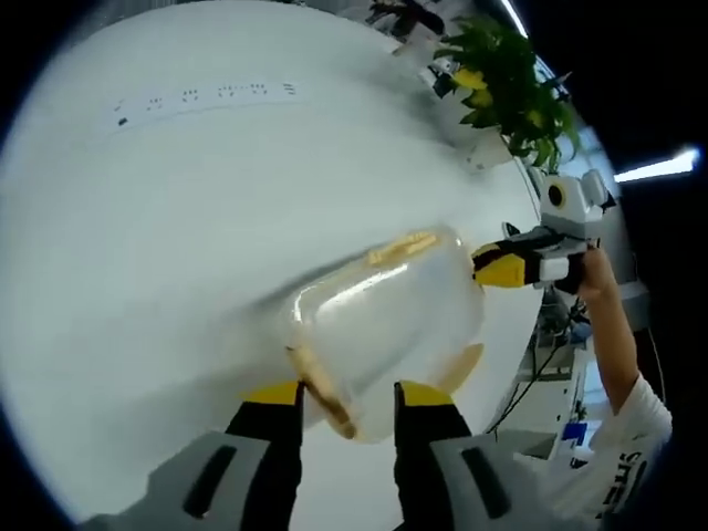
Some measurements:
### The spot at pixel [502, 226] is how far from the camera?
46.5 cm.

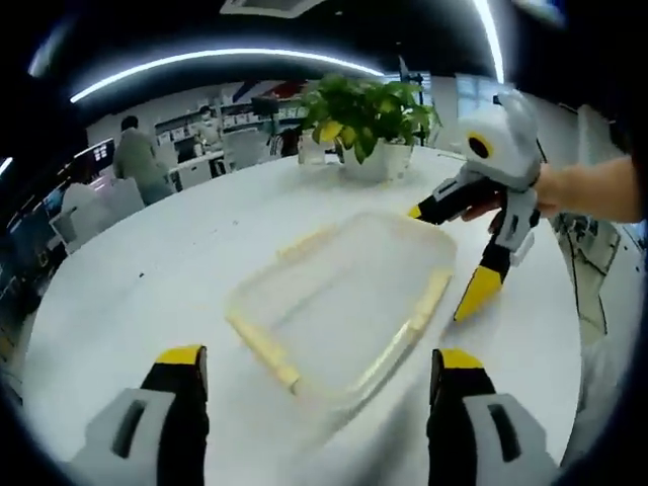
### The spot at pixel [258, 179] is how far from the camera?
69.4 cm.

